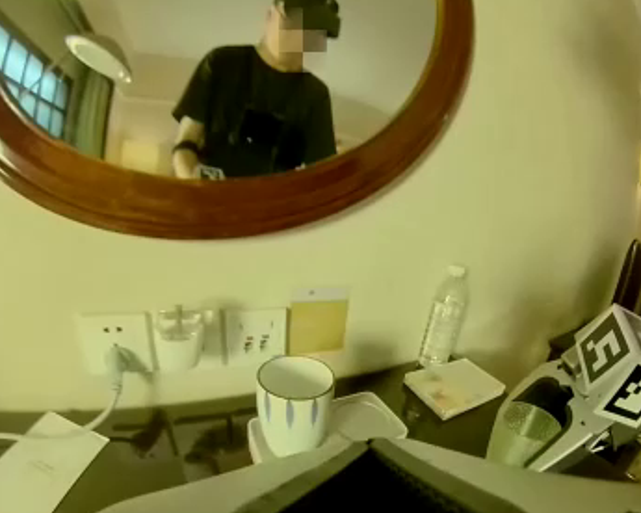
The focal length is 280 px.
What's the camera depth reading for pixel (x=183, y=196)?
315 mm.

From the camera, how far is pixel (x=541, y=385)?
245 mm.

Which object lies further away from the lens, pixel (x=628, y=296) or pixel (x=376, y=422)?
Pixel (x=628, y=296).

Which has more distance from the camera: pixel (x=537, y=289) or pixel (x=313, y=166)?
Pixel (x=537, y=289).

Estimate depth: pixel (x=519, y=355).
795 mm.

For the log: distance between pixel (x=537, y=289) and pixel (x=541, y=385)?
661 mm.

